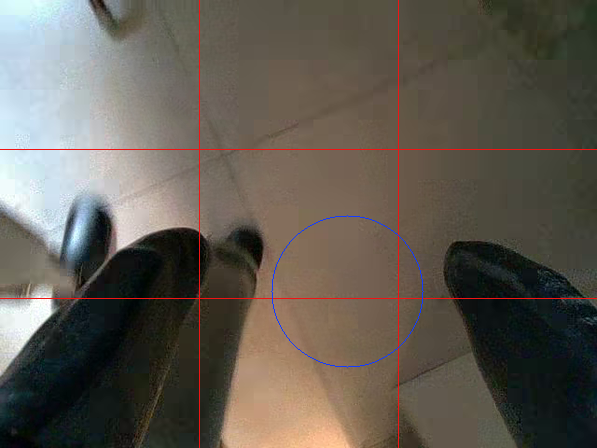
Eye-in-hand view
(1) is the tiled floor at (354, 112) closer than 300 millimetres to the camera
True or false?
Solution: false
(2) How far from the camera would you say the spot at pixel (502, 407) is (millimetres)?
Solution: Around 77 millimetres.
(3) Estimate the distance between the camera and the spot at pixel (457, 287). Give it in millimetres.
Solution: It's 93 millimetres away.
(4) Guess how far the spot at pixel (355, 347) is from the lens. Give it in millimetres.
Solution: I'd say 623 millimetres.
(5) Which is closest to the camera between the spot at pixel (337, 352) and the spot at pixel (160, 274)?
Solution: Going with the spot at pixel (160, 274).
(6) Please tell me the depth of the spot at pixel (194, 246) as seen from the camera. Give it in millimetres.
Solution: It's about 94 millimetres away.
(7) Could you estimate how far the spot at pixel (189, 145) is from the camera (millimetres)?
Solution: That's 605 millimetres.
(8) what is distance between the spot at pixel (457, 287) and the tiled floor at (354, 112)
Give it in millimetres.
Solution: roughly 557 millimetres
